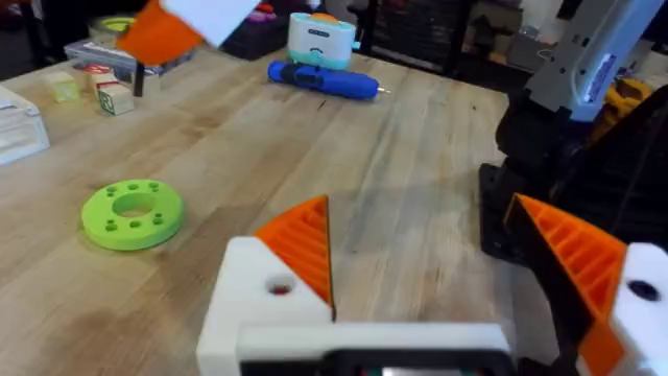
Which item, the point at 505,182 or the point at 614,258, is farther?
the point at 505,182

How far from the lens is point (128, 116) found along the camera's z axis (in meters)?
0.530

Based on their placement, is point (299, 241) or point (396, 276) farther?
point (396, 276)

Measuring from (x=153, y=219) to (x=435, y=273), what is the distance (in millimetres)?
282

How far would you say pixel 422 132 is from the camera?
0.650 metres

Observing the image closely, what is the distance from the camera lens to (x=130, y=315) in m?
0.298

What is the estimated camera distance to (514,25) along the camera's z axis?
5.713 ft

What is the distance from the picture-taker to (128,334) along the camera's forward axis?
0.938ft

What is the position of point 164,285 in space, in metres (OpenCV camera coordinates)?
(-0.142, 0.080, 0.325)

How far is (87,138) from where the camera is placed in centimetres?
47.4

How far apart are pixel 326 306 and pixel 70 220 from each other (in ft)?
1.136

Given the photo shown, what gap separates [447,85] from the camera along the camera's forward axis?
2.849ft

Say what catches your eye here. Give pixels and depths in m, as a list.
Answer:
- green disc (132,213): 0.380 m

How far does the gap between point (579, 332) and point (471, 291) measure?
249 mm

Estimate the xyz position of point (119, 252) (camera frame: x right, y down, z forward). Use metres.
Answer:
(-0.191, 0.055, 0.344)

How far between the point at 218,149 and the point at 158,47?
314 mm

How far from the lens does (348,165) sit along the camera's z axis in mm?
525

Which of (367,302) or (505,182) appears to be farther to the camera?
(505,182)
